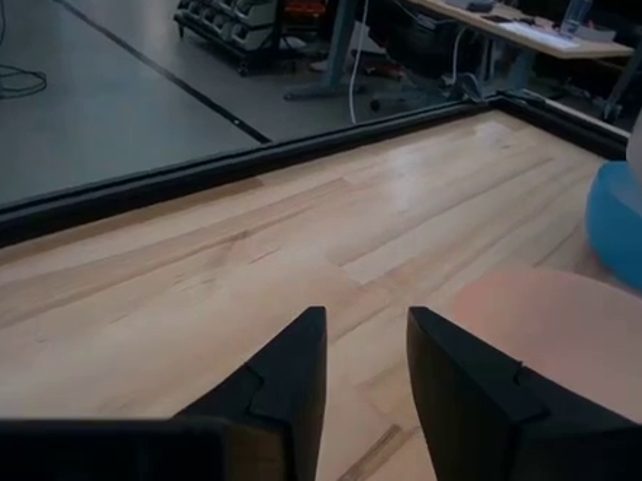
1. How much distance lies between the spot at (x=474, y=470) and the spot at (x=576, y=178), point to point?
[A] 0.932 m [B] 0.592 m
B
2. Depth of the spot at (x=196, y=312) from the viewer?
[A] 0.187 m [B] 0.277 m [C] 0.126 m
B
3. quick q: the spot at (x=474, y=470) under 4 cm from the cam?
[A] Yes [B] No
B
